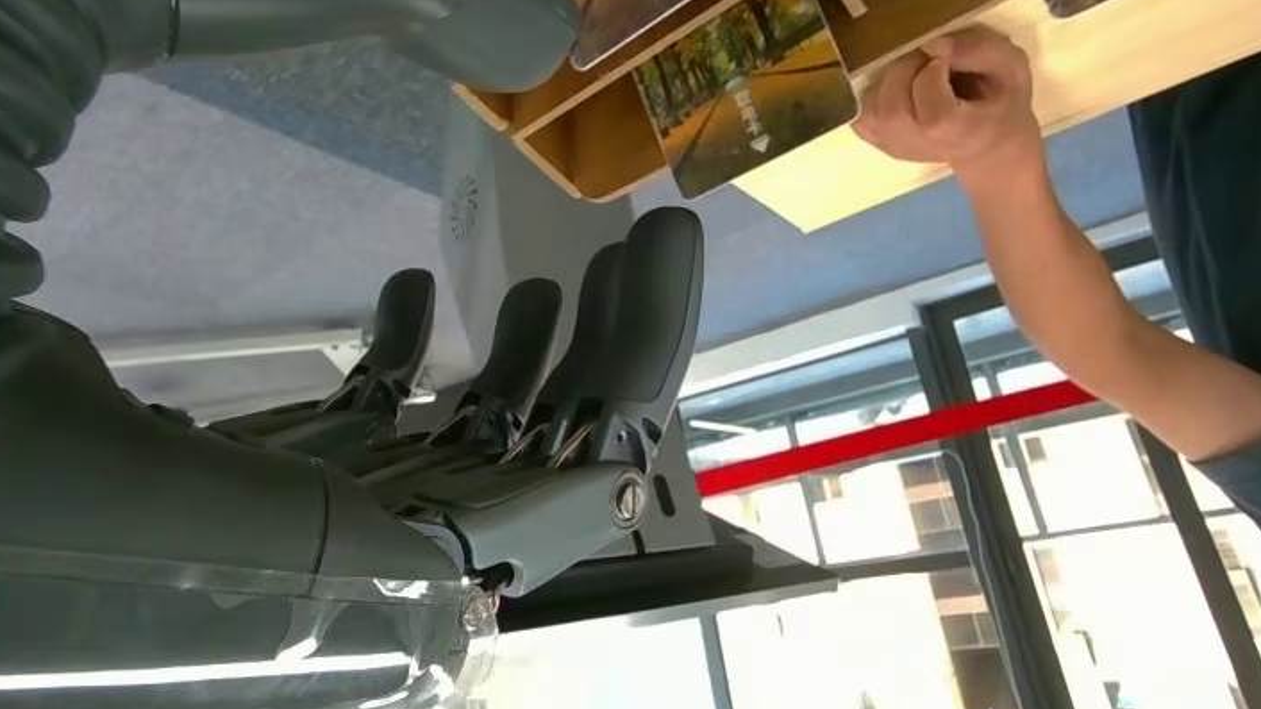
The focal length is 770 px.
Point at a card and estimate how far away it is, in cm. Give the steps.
Position in the image: (747, 91)
Edge pixels: (655, 127), (831, 40)
Apparent size = sqrt((831 - 655)^2 + (127 - 40)^2) = 196 px
Real size ≈ 4.9 cm
Distance = focal length * real size / apparent size = 770 * 4.9 / 196 = 19.3 cm
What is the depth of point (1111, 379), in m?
0.501
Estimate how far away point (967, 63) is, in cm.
37.4
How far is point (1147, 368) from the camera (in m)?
0.491
